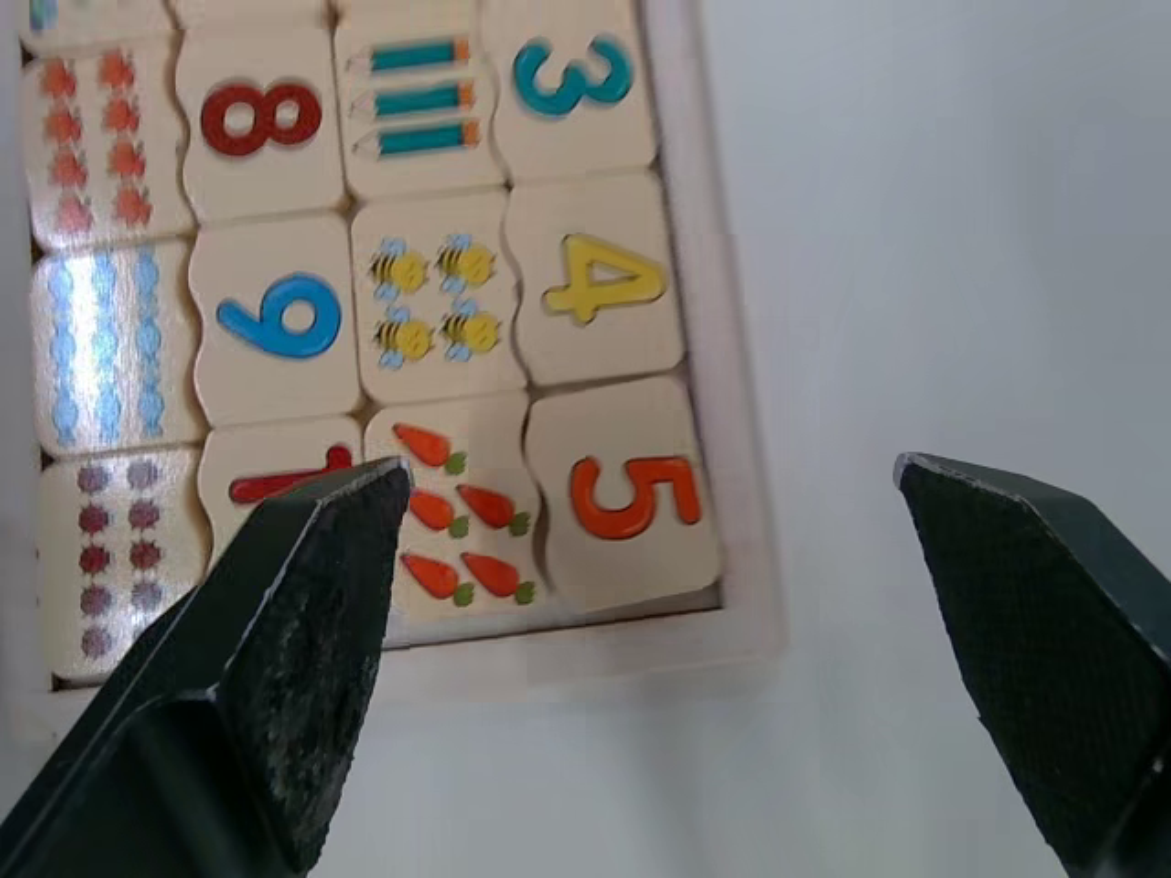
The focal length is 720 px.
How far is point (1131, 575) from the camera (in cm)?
6.4
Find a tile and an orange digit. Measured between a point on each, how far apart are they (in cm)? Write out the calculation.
Tile: pixel (612, 452), depth ~ 12.1 cm
Orange digit: pixel (628, 522), depth ~ 11.9 cm
Gap across the image ~ 1.2 cm
Depth gap = 12.1 - 11.9 = 0.2 cm
Distance = sqrt(gap across the image**2 + depth gap**2) = sqrt(1.2**2 + 0.2**2) = 1.2 cm
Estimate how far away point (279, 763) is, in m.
0.062
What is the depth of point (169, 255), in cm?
12.2
